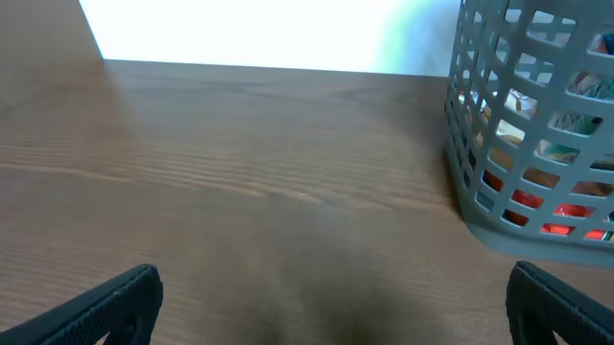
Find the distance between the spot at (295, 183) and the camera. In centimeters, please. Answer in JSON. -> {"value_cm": 35.3}
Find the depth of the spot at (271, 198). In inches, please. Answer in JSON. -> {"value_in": 13.2}
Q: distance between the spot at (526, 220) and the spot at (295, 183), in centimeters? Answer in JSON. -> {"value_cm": 21.7}
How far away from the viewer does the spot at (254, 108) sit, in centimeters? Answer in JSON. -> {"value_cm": 49.0}
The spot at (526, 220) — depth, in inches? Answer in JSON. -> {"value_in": 9.2}
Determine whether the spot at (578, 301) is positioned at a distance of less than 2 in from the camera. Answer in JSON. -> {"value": false}
